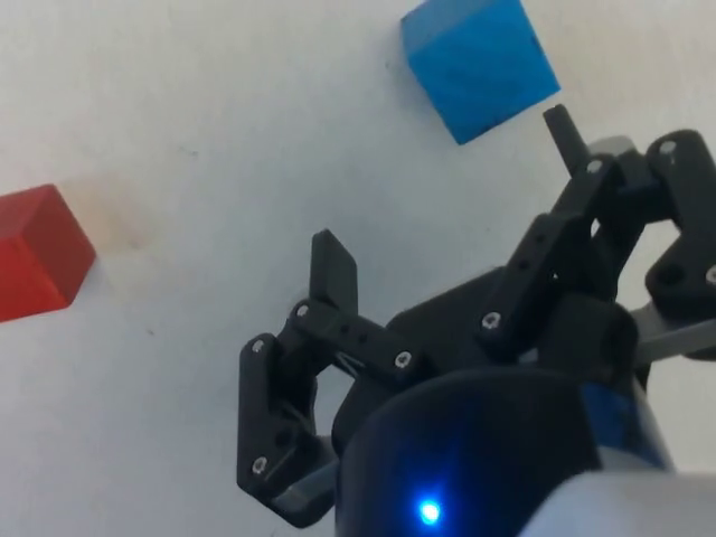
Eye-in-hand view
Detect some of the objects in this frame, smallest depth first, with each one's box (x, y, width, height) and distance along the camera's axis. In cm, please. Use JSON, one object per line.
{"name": "blue cube", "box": [402, 0, 157, 144], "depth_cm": 28.2}
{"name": "red cube", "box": [0, 185, 95, 136], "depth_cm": 35.5}

